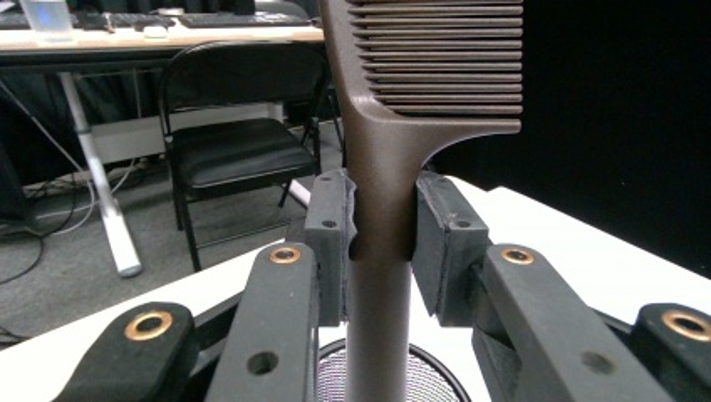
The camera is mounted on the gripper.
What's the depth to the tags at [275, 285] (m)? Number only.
not in this picture
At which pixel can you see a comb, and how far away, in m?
[381, 193], 0.09 m
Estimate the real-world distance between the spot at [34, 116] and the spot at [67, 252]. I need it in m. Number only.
0.52
